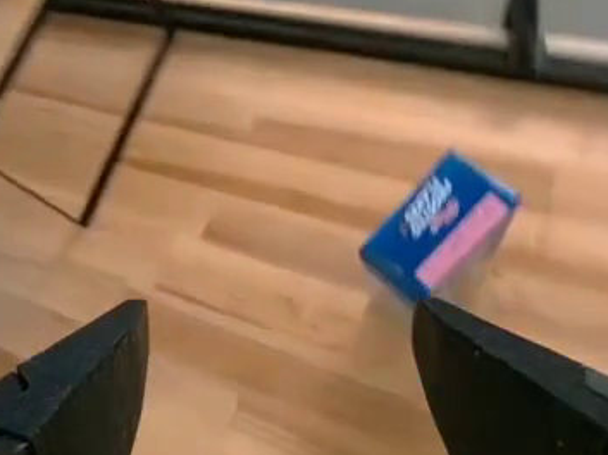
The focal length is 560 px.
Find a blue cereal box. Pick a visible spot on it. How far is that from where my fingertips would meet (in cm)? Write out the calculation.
Where the fingertips would meet: pixel (290, 320), depth: about 10.9 cm
Blue cereal box: pixel (440, 235), depth: about 26.7 cm
Forward = object depth - fingertip depth = 26.7 - 10.9 = 15.8 cm
Right of the fingertips: about 8.7 cm
Down from the fingertips: about -1.4 cm
Total distance = sqrt(forward^2 + right^2 + down^2) = sqrt(15.8^2 + 8.7^2 + (-1.4)^2) = 18.1 cm
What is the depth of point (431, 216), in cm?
27.2
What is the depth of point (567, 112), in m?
0.40
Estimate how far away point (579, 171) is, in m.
0.38
